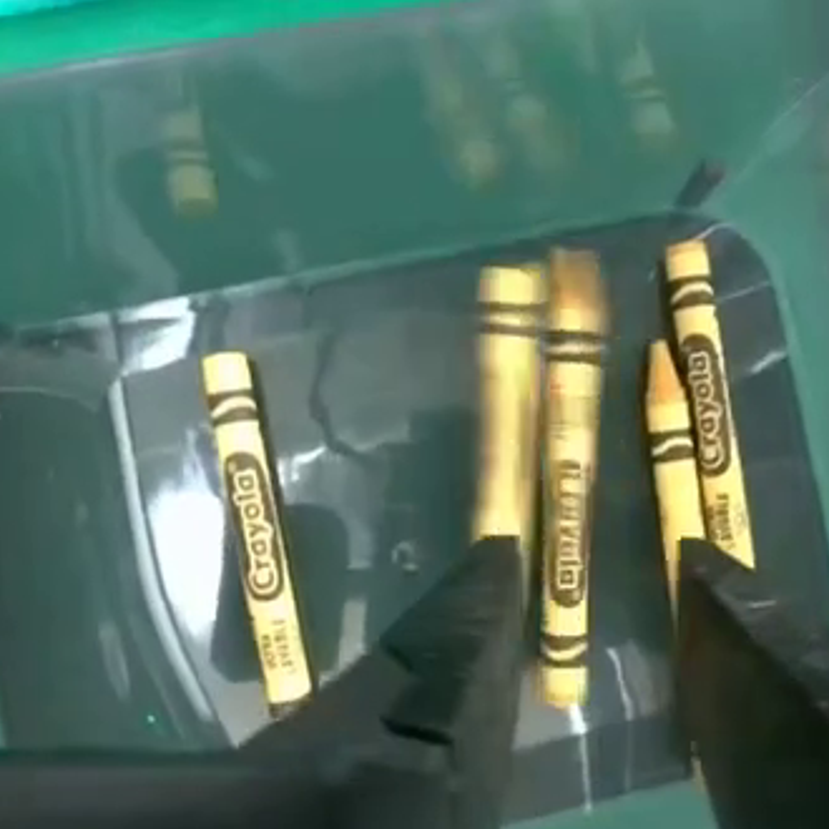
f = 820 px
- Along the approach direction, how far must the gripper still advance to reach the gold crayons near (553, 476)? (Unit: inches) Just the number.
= 1.9
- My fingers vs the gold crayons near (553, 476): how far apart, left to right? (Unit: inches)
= left by 0.3
